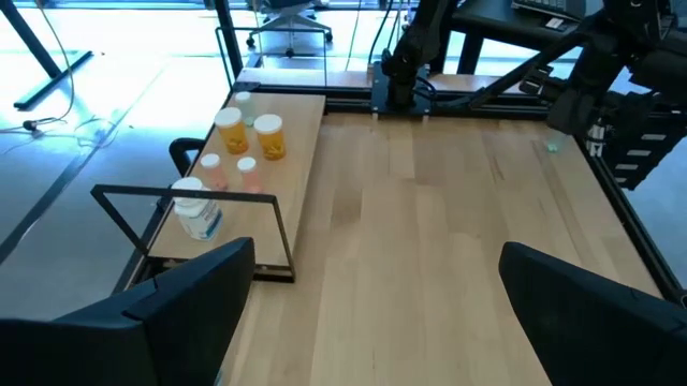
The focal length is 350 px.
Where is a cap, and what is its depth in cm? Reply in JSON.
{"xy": [268, 122], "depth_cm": 55.2}
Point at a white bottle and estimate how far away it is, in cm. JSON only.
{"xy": [199, 212], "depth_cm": 44.6}
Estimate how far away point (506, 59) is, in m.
2.226
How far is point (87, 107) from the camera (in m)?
2.165
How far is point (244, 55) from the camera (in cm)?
249.4
